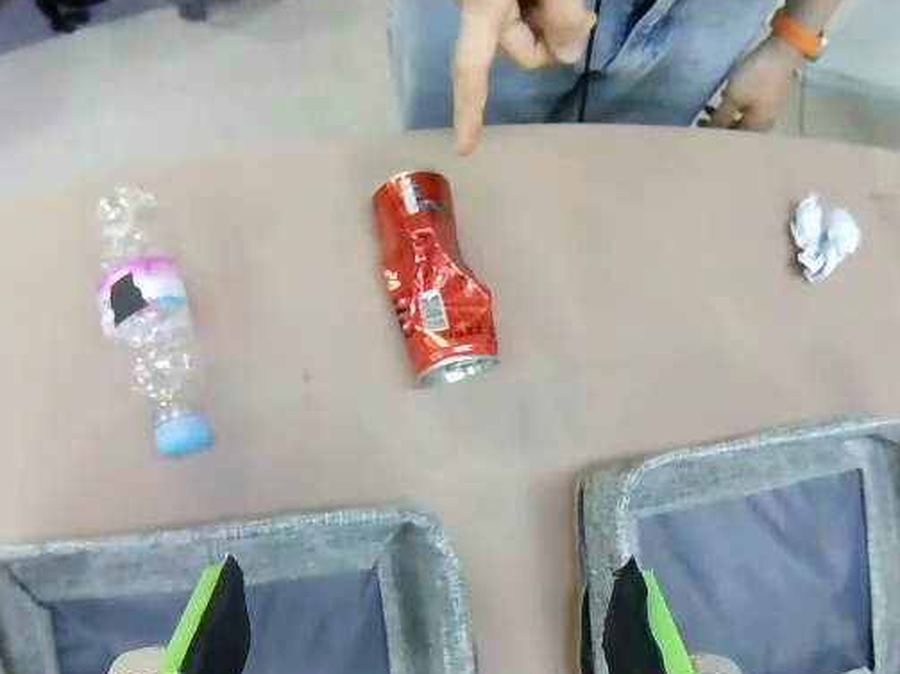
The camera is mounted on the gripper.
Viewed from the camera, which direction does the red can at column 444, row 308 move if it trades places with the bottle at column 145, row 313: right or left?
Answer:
left
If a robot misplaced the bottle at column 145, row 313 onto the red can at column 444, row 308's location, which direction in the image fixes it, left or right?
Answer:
left
